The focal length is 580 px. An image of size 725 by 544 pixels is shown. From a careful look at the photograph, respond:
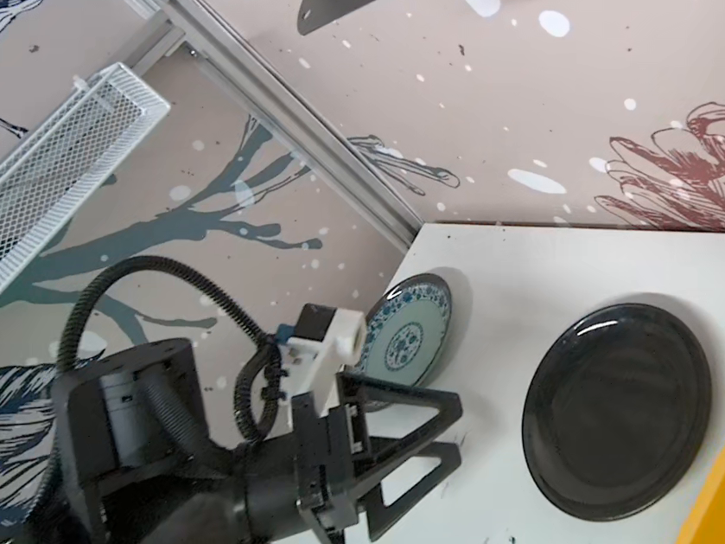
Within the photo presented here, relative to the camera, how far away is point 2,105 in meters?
0.616

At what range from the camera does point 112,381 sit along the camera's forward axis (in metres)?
0.374

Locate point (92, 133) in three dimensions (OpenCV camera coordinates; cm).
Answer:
(-23.2, -12.1, 59.4)

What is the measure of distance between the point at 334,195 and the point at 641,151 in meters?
0.432

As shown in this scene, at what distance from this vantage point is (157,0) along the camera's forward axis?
634 mm

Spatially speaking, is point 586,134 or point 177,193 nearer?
point 586,134

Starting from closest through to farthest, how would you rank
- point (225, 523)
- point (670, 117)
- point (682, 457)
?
point (225, 523) < point (682, 457) < point (670, 117)

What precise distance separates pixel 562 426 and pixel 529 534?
7.2cm

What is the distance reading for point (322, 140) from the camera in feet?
2.416

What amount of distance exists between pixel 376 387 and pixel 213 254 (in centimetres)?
38.4

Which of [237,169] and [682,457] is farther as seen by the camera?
[237,169]

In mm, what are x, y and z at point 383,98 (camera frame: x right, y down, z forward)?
(24, -170, 606)

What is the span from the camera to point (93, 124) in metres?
0.591

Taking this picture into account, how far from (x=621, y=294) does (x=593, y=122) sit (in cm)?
14.0

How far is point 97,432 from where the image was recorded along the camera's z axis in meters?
0.370

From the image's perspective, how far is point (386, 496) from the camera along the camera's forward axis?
0.462 meters

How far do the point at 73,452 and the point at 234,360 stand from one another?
379 mm

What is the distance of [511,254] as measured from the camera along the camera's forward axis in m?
0.601

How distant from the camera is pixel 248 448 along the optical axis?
0.405 m

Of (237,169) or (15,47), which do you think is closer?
(15,47)

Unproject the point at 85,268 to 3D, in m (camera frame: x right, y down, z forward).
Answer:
(-0.256, -0.010, 0.663)

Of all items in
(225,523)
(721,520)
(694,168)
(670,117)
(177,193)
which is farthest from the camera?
(177,193)

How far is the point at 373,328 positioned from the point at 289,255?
5.47 inches
